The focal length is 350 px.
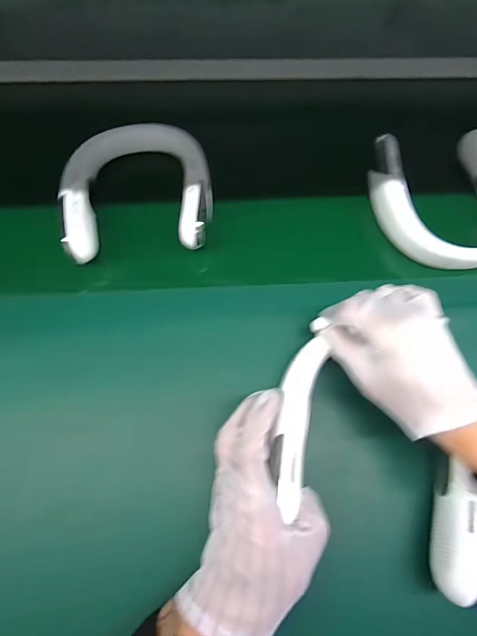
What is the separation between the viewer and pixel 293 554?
0.284m

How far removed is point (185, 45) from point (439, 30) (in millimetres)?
998

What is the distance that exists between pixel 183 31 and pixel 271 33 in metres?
0.256

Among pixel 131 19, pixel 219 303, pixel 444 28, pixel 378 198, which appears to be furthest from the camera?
pixel 444 28

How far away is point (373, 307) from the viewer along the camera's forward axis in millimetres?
306

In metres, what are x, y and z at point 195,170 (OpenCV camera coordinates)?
(-0.057, -0.200, 0.449)

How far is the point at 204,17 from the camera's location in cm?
89.2

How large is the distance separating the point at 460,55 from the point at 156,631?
70.08 inches

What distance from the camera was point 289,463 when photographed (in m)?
0.318

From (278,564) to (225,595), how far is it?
43 mm

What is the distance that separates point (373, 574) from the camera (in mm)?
352

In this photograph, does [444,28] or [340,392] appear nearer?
[340,392]

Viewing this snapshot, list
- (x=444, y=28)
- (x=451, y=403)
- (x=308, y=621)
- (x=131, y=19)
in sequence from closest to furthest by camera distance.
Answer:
(x=451, y=403)
(x=308, y=621)
(x=131, y=19)
(x=444, y=28)

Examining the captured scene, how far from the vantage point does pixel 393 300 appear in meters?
0.325

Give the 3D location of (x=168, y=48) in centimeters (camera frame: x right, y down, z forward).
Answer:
(-21.1, -81.1, 95.6)

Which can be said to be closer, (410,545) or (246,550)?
(246,550)

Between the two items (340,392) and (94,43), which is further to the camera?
(94,43)

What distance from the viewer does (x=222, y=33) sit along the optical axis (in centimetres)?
93.2

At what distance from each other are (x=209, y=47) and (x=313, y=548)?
1.209 meters

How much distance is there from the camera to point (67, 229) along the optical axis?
399 mm

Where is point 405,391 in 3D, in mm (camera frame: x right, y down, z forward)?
(136, 57, 294)

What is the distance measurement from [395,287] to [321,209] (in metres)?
0.497

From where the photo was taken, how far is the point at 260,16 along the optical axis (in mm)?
883
